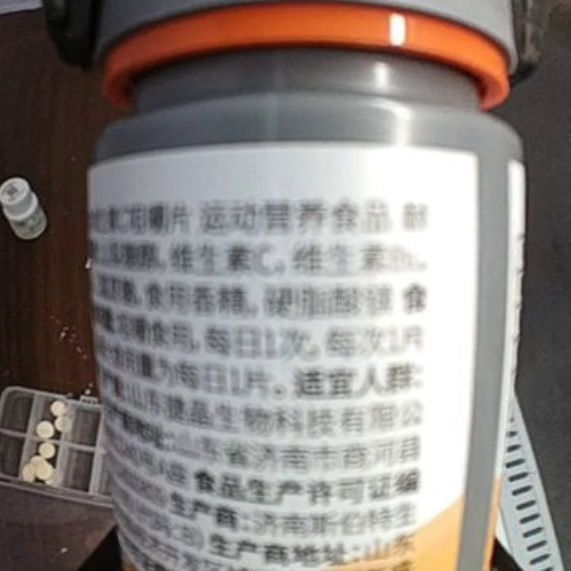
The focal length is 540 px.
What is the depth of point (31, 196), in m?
0.39
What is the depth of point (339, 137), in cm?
4.5
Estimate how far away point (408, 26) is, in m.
0.05
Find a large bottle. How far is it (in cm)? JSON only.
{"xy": [308, 186], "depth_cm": 4.4}
